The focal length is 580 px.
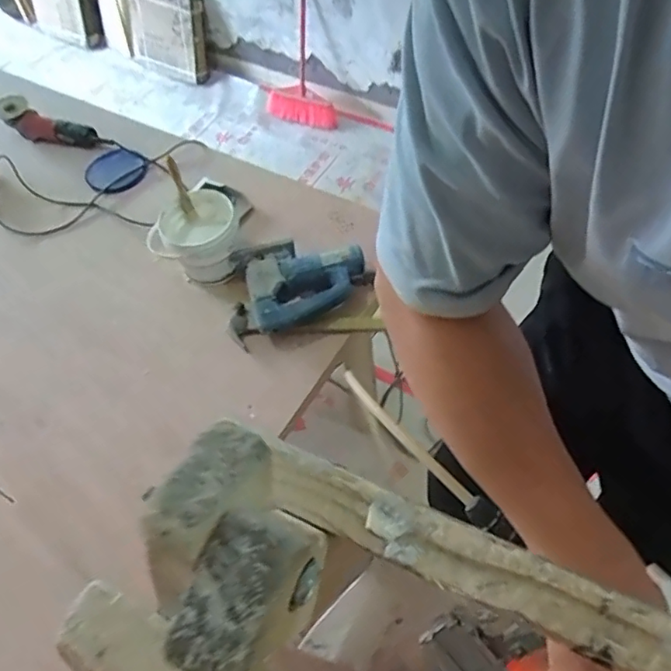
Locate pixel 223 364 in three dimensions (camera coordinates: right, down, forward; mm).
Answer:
(-217, 56, 1111)

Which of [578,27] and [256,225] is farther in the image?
[256,225]

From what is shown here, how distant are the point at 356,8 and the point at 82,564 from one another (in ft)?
7.71

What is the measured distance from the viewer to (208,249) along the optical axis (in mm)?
1151

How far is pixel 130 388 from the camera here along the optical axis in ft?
3.66

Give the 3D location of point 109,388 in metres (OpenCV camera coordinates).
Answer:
(-0.437, 0.103, 1.115)

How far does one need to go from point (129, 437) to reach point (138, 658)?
900 millimetres

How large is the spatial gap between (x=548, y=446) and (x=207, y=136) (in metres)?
2.68

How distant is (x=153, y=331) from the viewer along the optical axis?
1.22m

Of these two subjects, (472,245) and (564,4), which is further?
(472,245)

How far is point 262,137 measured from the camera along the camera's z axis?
8.815 feet

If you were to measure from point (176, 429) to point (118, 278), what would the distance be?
404mm

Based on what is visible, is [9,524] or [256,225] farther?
[256,225]

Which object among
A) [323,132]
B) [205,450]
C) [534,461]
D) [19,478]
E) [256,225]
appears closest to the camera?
[205,450]

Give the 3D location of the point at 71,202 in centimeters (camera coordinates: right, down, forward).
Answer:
(-61.6, -31.0, 134.2)

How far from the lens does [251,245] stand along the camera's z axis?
1.24m

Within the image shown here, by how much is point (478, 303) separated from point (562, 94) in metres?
0.15

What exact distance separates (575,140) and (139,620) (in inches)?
10.15

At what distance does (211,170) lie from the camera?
1375 millimetres

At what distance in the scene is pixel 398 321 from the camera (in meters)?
0.39

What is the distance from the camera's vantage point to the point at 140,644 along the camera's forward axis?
0.691 ft

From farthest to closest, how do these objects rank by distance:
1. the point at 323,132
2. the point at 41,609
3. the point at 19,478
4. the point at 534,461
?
1. the point at 323,132
2. the point at 19,478
3. the point at 41,609
4. the point at 534,461

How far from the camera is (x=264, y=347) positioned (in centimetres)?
113.6
